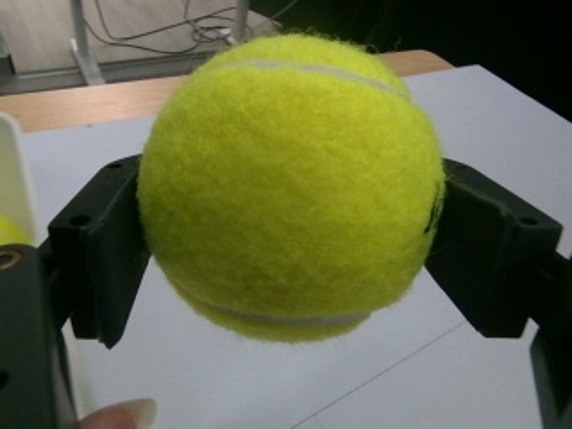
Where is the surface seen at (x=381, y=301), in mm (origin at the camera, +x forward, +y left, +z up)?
(87, -21, -19)

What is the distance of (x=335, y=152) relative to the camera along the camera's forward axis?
73 millimetres

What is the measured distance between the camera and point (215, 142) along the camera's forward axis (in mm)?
74

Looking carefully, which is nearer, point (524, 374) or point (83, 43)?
point (524, 374)

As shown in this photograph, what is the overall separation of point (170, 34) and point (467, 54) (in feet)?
4.826

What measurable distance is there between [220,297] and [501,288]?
59 mm

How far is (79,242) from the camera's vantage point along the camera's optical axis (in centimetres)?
7.1

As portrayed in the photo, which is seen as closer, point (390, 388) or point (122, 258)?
point (122, 258)

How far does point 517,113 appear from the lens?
556 millimetres

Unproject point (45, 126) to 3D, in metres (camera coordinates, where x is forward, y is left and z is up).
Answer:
(0.365, 0.238, 0.088)

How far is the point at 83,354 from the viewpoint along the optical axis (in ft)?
0.692

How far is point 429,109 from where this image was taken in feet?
1.663

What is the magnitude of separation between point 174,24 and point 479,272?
2.383 metres

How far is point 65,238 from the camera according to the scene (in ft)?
0.233

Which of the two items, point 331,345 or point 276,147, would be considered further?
point 331,345

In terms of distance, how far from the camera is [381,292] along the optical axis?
8.4 centimetres

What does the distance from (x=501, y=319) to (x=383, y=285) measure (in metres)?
0.027
